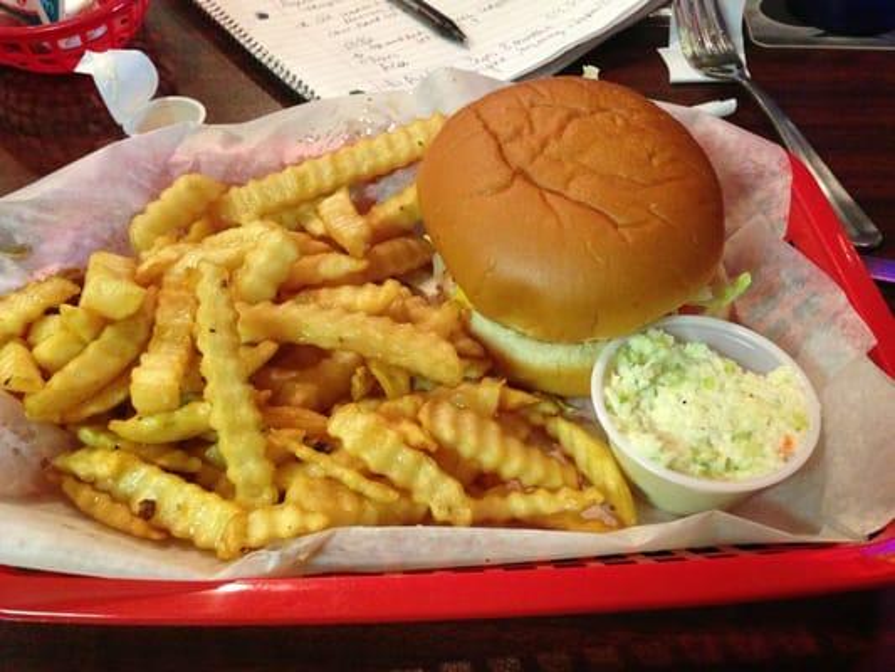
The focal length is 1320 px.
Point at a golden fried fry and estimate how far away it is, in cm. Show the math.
Location: (230, 392)
Edges: (202, 264), (256, 504)
Size in the image = sqrt((256 - 202)^2 + (504 - 264)^2) = 246 px
Physical size: about 7.7 cm
Distance from the camera = focal length * physical size / size in the image = 1320 * 7.7 / 246 = 41.3 cm
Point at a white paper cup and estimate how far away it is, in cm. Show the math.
Location: (685, 484)
Edges: (643, 494), (768, 340)
Size in the image = sqrt((768 - 643)^2 + (494 - 340)^2) = 198 px
Physical size: about 6.6 cm
Distance from the camera = focal length * physical size / size in the image = 1320 * 6.6 / 198 = 44.0 cm
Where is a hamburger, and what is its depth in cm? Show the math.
Location: (568, 222)
Edges: (558, 393), (578, 78)
Size in the image = sqrt((578 - 558)^2 + (393 - 78)^2) = 316 px
Physical size: about 10.9 cm
Distance from the camera = focal length * physical size / size in the image = 1320 * 10.9 / 316 = 45.5 cm
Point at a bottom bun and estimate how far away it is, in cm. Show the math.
Location: (538, 358)
Edges: (469, 328), (590, 378)
Size in the image = sqrt((590 - 469)^2 + (378 - 328)^2) = 131 px
Physical size: about 4.7 cm
Distance from the camera = focal length * physical size / size in the image = 1320 * 4.7 / 131 = 47.4 cm
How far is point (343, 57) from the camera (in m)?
0.630
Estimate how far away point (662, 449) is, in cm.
43.1
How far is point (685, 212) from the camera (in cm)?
45.1
